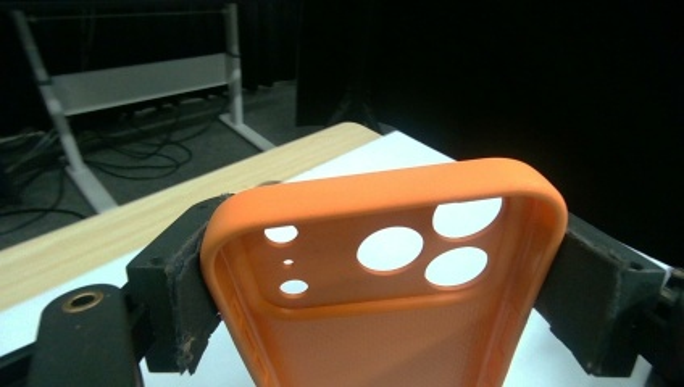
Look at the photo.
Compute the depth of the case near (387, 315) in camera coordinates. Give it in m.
Approximately 0.090 m.
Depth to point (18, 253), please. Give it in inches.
Approximately 13.1 in.
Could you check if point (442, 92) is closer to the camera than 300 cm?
Yes.
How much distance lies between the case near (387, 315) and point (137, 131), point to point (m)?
Approximately 1.965 m.
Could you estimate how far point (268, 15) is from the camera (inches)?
Approximately 83.1 in.
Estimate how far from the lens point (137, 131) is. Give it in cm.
Approximately 173.3 cm.
